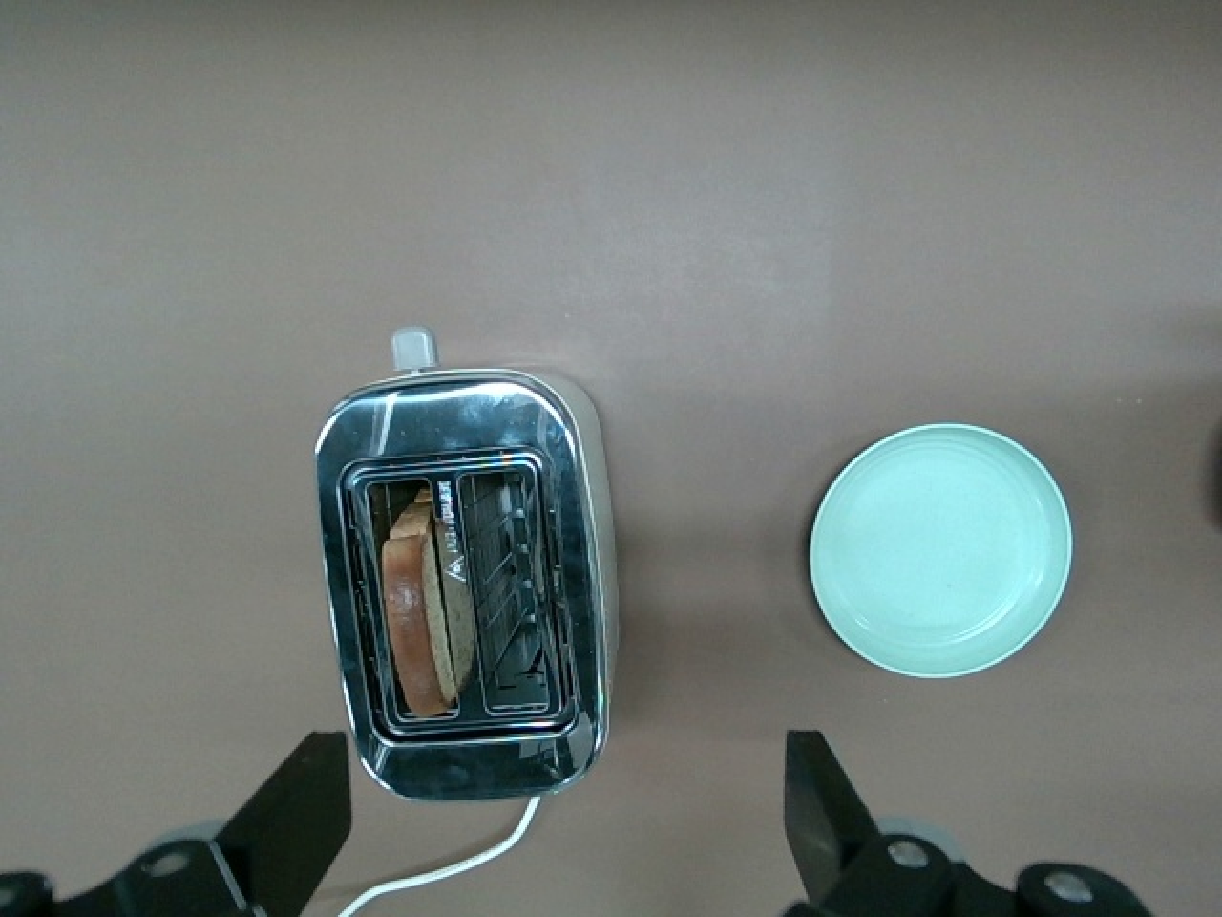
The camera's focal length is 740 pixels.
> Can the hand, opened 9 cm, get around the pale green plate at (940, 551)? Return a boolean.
False
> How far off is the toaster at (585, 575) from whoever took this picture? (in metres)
0.413 m from the camera.
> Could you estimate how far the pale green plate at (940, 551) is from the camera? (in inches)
That's 22.8 in.
